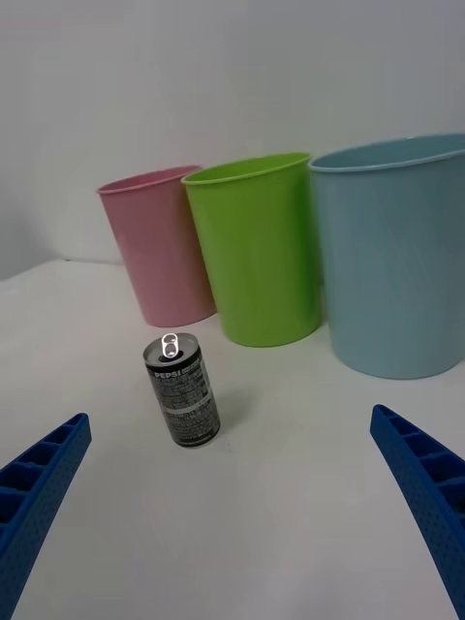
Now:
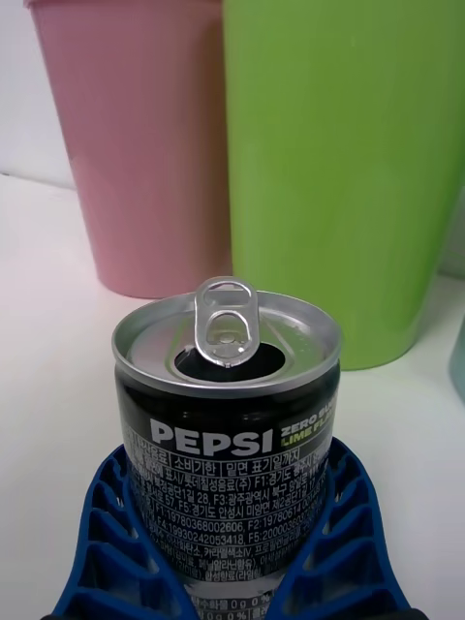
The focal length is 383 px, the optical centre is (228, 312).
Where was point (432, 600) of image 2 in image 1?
[292, 418]
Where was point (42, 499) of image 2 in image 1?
[136, 412]
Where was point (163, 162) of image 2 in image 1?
[171, 253]
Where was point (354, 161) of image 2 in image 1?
[248, 249]
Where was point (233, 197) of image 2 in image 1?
[206, 267]
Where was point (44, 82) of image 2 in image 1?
[93, 199]
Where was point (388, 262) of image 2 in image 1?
[279, 287]
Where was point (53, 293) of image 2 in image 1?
[121, 330]
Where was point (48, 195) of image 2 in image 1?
[102, 270]
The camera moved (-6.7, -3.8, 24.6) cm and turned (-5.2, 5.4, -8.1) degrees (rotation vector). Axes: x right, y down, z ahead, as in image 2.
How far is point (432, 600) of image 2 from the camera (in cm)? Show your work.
In image 1: (292, 418)
Lens distortion: small
With the camera's turn undone = (292, 418) rotated by (5.2, -5.4, 8.1) degrees = (242, 386)
Shift in y = 386 - 600 = -214 px
Pixels from centre = 386 - 312 = 74 px
Depth = (focal length · move down - pixels from centre · move ahead) / shift = (383 · (-3.8) - 74 · 24.6) / (-214) = (-1455.4 - 1820.4) / (-214) = -3275.8 / (-214) = 15.3 cm
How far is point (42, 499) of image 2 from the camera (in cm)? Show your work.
In image 1: (136, 412)
Lens distortion: small
With the camera's turn undone = (136, 412) rotated by (5.2, -5.4, 8.1) degrees = (88, 362)
Shift in y = 362 - 499 = -137 px
Pixels from centre = 362 - 312 = 50 px
Depth = (focal length · move down - pixels from centre · move ahead) / shift = (383 · (-3.8) - 50 · 24.6) / (-137) = (-1455.4 - 1230) / (-137) = -2685.4 / (-137) = 19.6 cm
